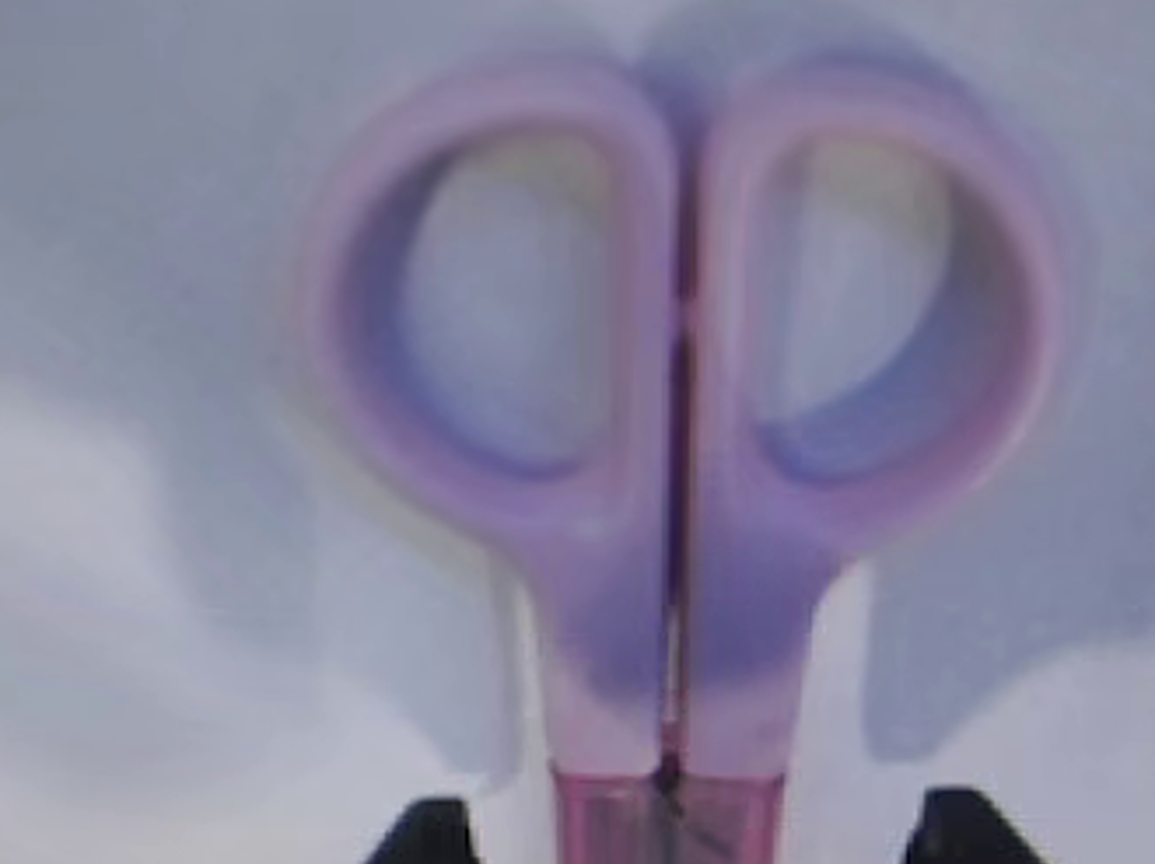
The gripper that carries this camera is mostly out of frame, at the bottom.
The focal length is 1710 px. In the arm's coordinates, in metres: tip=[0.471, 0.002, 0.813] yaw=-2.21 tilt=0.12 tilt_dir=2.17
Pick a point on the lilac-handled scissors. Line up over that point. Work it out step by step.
Lilac-handled scissors: pixel (687, 550)
Spot straight below the gripper: (684, 715)
Gap right in the image ≈ 0.000 m
Gap up in the image ≈ 0.013 m
Image right, in the arm's axes = (cos(yaw), sin(yaw)) = (cos(-2.21), sin(-2.21)) = (-0.597, -0.803)
Image up, in the arm's axes = (-sin(yaw), cos(yaw)) = (0.803, -0.597)
Move = gap right · image right + gap up · image up = 0.000 · (-0.597, -0.803) + 0.013 · (0.803, -0.597) = (0.010, -0.008) m
Goal = tip + move = (0.471, 0.002) + (0.010, -0.008) = (0.481, -0.006) m
Length of the move = √(0.010² + (-0.008)²) = 0.013 m
Lined up before moving (within 0.02 m)? 0.013 < 0.02, so yes
